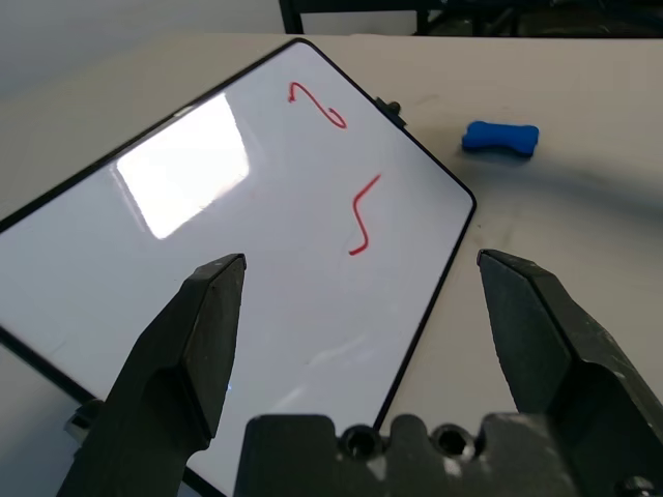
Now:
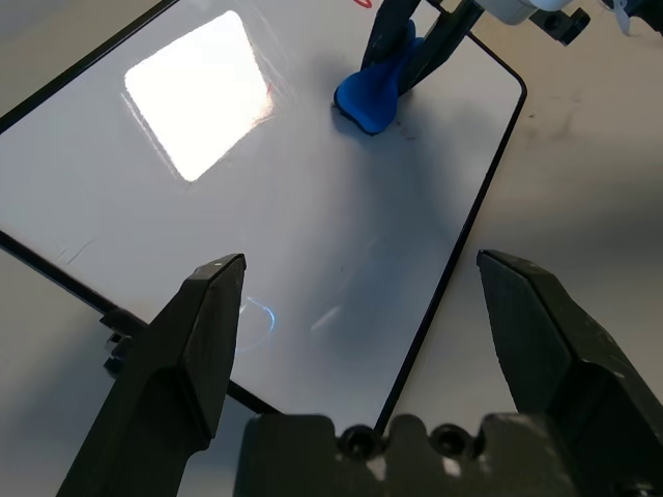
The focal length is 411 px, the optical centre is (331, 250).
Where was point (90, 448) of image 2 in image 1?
on the gripper
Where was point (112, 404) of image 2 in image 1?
on the gripper
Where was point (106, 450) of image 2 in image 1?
on the gripper
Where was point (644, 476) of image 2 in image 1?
on the gripper
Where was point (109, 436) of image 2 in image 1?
on the gripper
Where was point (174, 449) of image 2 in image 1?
on the gripper
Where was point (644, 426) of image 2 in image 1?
on the gripper
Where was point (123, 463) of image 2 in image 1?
on the gripper
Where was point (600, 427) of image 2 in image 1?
on the gripper
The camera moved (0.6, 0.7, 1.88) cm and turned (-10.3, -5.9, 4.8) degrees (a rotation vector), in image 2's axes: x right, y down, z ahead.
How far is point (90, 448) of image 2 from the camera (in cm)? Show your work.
Match in image 1: it moves with the camera, so can't triangulate
Estimated depth ≈ 6.0 cm
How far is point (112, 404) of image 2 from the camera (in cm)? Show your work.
Match in image 1: it moves with the camera, so can't triangulate
Estimated depth ≈ 6.6 cm
